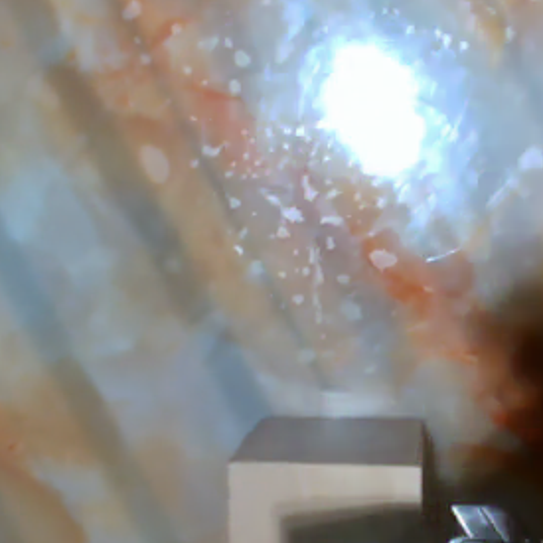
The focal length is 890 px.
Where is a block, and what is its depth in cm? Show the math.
Pixel: (326, 474)
Opposite edges: (230, 505), (423, 505)
Size in the image = 423 - 230 = 193 px
Actual size ≈ 4.7 cm
Distance = focal length × actual size / size in the image = 890 × 4.7 / 193 = 21.7 cm
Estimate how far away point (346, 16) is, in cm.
24.9
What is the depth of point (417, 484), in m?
0.21
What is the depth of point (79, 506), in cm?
27.8
